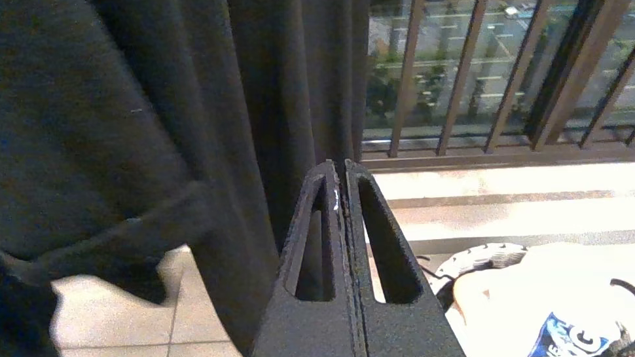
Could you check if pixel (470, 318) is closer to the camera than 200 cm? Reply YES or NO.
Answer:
YES.
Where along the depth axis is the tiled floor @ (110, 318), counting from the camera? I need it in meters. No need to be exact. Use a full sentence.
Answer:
The tiled floor @ (110, 318) is at a depth of 1.17 m.
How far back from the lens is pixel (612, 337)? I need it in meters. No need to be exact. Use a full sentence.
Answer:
In camera coordinates, pixel (612, 337) has a depth of 0.74 m.
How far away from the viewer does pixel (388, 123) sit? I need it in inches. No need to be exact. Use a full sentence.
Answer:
Pixel (388, 123) appears at a camera distance of 45 in.
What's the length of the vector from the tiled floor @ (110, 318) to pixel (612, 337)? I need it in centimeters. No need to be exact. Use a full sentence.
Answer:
The estimated distance from pixel (612, 337) to the tiled floor @ (110, 318) is 119 cm.
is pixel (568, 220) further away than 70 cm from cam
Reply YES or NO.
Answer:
YES.
